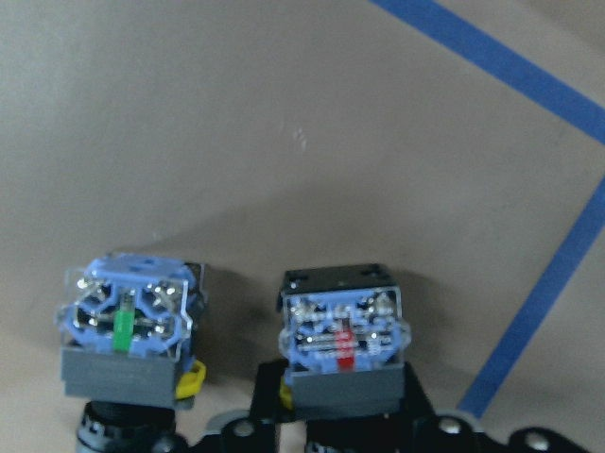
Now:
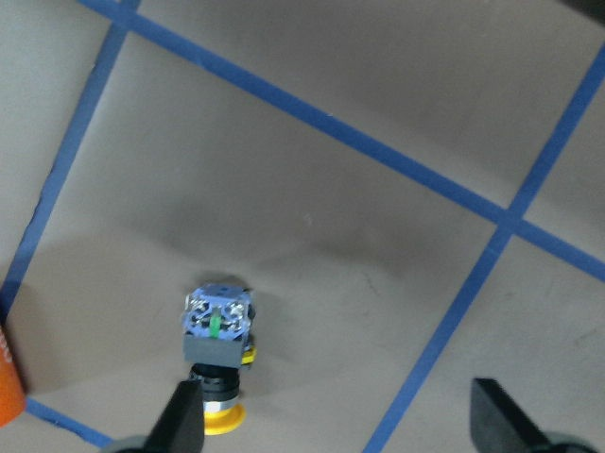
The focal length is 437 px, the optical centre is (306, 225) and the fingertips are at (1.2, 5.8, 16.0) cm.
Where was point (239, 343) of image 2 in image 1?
[170, 360]
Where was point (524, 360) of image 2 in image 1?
out of view
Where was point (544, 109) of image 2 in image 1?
out of view
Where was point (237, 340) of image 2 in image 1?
[167, 355]
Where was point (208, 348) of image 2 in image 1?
[111, 372]
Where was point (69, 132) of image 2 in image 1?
out of view
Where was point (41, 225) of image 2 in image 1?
out of view
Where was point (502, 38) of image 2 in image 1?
out of view
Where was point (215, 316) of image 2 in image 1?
[124, 310]
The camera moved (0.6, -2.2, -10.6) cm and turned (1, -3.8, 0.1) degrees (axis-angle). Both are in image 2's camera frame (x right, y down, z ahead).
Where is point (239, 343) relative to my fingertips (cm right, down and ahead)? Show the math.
Same point in image 1: (170, 360)
Lens distortion: small
With the camera's turn undone = (170, 360) rotated by (-1, 3.8, -0.1) degrees = (201, 366)
Parallax in x = 201 - 239 = -38 px
Pixels from centre = 201 - 306 = -105 px
Depth = (focal length * move right - pixels from centre * move ahead) / parallax = (437 * 0.6 - (-105) * (-10.6)) / (-38) = (262.2 - 1113) / (-38) = -850.8 / (-38) = 22.4 cm
Right of the camera = (x - centre x) * depth / focal length = (239 - 306) * 22.4 / 437 = -3.4 cm
Down from the camera = (y - centre y) * depth / focal length = (343 - 225) * 22.4 / 437 = 6.0 cm
Offset = (right, down, depth) - fingertips = (-3.4, 6.0, 22.4) - (1.2, 5.8, 16.0) = (-4.6, 0.2, 6.4) cm
Between the fingers? no
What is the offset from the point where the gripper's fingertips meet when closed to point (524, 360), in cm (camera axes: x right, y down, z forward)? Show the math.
Same point in image 1: out of view, so can't triangulate
Depth by eye ~ 25.7 cm
Right of the camera = (x - centre x) * depth / focal length = (524 - 306) * 25.7 / 437 = 12.8 cm
Down from the camera = (y - centre y) * depth / focal length = (360 - 225) * 25.7 / 437 = 7.9 cm
Offset = (right, down, depth) - fingertips = (12.8, 7.9, 25.7) - (1.2, 5.8, 16.0) = (11.6, 2.1, 9.7) cm
Between the fingers? no
